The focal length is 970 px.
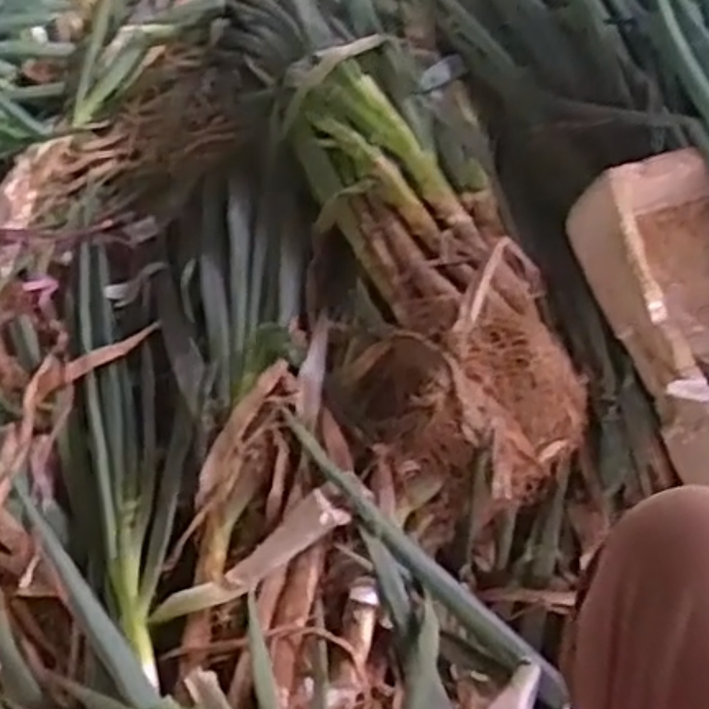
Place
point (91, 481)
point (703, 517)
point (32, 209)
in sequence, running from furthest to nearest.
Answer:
point (32, 209)
point (91, 481)
point (703, 517)

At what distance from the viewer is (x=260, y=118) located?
1.11 m

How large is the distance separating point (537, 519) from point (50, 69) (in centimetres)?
83.1

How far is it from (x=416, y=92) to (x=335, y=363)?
30.6cm

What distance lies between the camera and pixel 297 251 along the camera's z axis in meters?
1.03

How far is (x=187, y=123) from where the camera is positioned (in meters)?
1.21

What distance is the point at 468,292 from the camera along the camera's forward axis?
0.88 meters

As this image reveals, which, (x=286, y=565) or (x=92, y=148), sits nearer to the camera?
(x=286, y=565)

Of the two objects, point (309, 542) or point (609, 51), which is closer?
point (309, 542)

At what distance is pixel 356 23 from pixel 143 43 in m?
0.29

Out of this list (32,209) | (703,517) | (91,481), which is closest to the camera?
(703,517)

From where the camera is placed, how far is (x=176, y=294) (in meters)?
1.07

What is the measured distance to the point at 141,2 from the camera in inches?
50.18

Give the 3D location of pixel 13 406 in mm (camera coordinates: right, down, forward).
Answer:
(-360, 55, 1011)

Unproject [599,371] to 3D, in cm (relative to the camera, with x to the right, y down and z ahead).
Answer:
(23.6, 1.6, 94.5)

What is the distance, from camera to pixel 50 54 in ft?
4.04

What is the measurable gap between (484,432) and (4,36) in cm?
80.4

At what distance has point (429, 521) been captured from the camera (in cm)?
90.9

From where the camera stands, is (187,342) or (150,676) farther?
(187,342)

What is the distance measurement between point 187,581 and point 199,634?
4.7cm

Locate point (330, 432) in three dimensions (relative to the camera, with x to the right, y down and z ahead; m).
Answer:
(-0.023, 0.074, 0.921)

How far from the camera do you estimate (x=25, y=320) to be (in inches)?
42.73

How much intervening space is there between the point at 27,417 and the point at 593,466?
0.57 m
